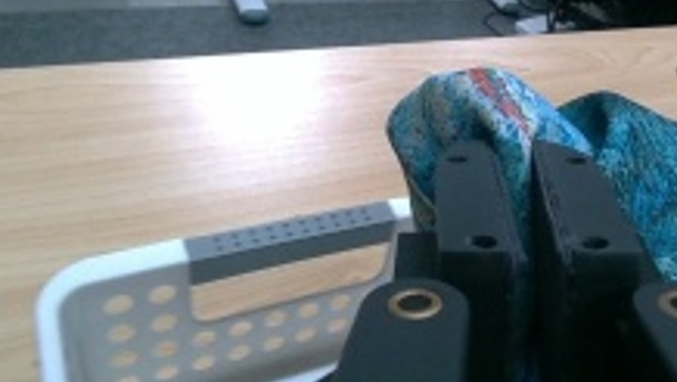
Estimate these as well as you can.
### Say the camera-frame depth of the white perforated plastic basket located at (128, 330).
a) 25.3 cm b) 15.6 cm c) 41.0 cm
a) 25.3 cm

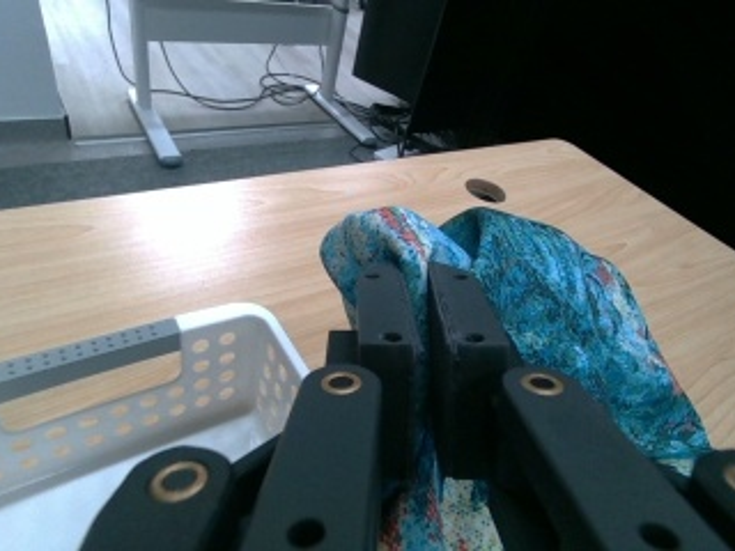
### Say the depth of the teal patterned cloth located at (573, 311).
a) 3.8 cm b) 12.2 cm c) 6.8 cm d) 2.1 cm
b) 12.2 cm

